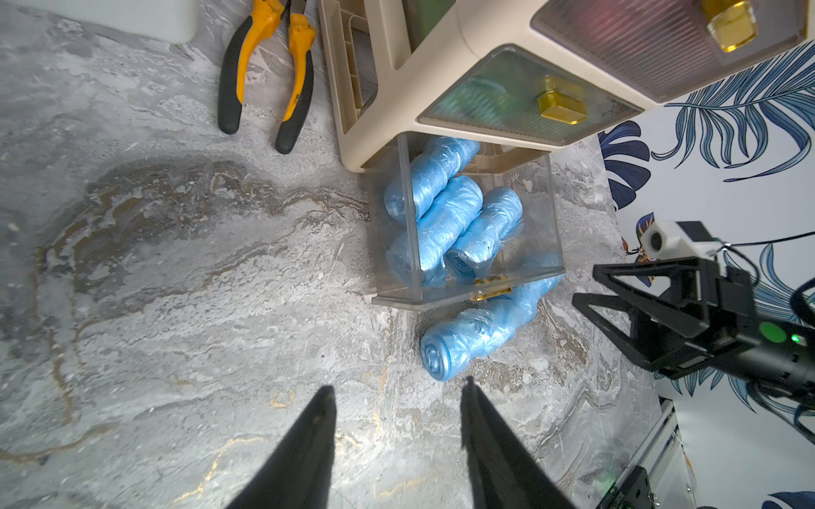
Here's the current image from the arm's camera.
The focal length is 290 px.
Query: How far in front of the end effector tip, along its axis, is the blue trash-bag roll seen at x=448, y=152?
Result: 7.2 inches
Query: How far up or down in the gripper frame must the TCP shift to be aligned with the blue trash-bag roll seen at x=448, y=152?
Result: 1.7 inches up
Query: Which way should I jog the tool to line it up with the blue trash-bag roll seen at x=448, y=152, left or right?
Result: Right
